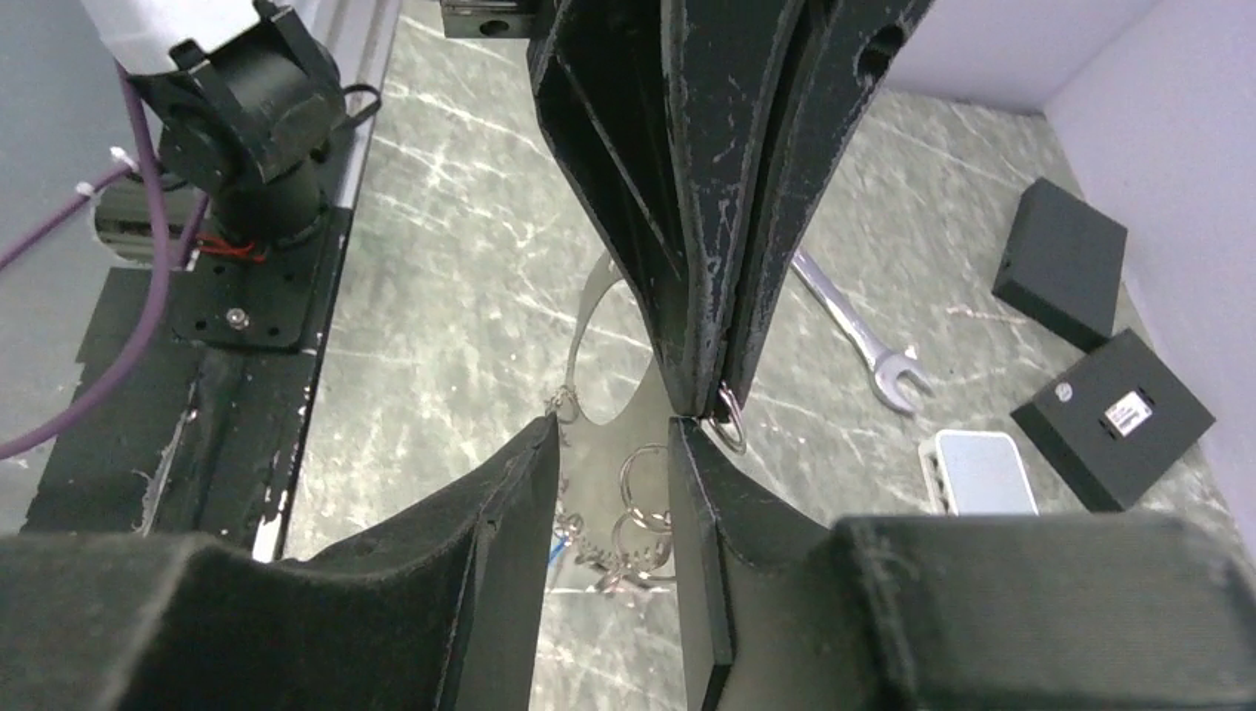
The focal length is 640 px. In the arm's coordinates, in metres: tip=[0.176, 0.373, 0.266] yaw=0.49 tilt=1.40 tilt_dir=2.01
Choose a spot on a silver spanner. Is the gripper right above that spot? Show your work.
Silver spanner: pixel (892, 363)
Spot straight below the gripper: (523, 601)
Offset right in the picture: about 0.268 m
Offset up in the picture: about 0.184 m
Picture right, in the arm's axes = (cos(yaw), sin(yaw)) = (cos(0.49), sin(0.49)) = (0.882, 0.471)
Picture up, in the arm's axes = (-sin(yaw), cos(yaw)) = (-0.471, 0.882)
Move = offset right * picture right + offset up * picture up = 0.268 * (0.882, 0.471) + 0.184 * (-0.471, 0.882) = (0.150, 0.289) m
New position = tip + move = (0.176, 0.373) + (0.150, 0.289) = (0.326, 0.662) m
Distance to move = sqrt(0.150^2 + 0.289^2) = 0.326 m
Lined up (within 0.02 m)? 0.326 >= 0.02, so no
